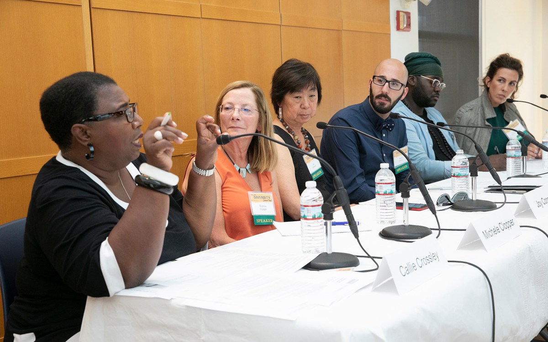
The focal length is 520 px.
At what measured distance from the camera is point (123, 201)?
1481mm

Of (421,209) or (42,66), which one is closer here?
(421,209)

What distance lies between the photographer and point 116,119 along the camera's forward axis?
138cm

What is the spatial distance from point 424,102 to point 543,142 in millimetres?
910

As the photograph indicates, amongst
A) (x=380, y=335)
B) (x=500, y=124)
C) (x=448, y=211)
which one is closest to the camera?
(x=380, y=335)

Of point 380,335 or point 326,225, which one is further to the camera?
point 326,225

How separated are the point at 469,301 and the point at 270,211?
1.06 metres

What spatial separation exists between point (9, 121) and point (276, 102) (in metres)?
1.52

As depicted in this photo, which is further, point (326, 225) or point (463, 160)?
point (463, 160)

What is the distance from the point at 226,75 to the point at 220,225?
1.61 metres

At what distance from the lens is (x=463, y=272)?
1260 mm

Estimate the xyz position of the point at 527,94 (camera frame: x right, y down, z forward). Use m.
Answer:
(3.51, -1.06, 7.24)

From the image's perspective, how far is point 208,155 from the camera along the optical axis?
174 centimetres

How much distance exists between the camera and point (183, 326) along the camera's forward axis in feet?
3.83

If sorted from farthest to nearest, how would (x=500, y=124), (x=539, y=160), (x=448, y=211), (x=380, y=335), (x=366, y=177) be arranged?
(x=500, y=124), (x=539, y=160), (x=366, y=177), (x=448, y=211), (x=380, y=335)

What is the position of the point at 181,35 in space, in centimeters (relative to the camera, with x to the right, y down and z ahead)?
(-57, -83, 321)

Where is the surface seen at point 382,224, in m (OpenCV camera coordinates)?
(0.40, 0.20, 1.92)

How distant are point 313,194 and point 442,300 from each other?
485 millimetres

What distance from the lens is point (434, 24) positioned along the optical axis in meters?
5.65

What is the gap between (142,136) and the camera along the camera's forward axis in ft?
4.55

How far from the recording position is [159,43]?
10.2ft

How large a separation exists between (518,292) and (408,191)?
1.41ft

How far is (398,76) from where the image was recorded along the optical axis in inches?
136
